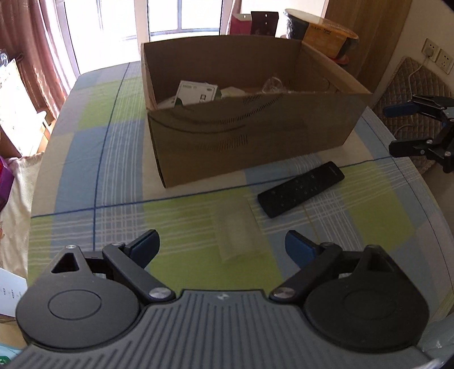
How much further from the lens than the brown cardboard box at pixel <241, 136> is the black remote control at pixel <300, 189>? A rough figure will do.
4 centimetres, approximately.

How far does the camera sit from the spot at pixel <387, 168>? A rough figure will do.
35 centimetres, roughly.

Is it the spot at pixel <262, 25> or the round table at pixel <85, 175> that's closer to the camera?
That would be the round table at pixel <85, 175>.

